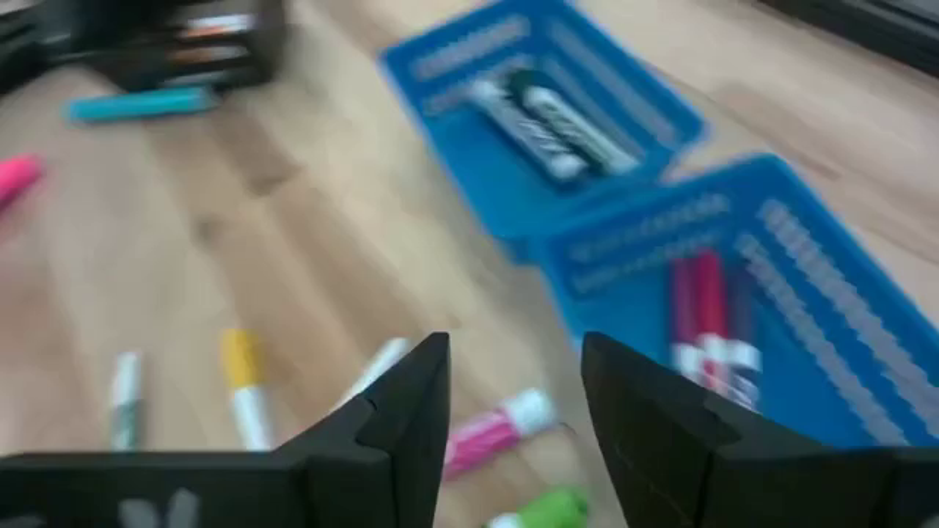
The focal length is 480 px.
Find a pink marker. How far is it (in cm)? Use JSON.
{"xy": [523, 417], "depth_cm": 20.7}
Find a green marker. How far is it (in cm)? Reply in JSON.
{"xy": [559, 508], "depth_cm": 18.9}
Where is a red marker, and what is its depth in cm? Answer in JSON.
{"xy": [709, 273], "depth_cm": 22.8}
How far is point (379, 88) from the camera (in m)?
0.349
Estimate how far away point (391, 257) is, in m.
0.277
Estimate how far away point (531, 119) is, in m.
0.287
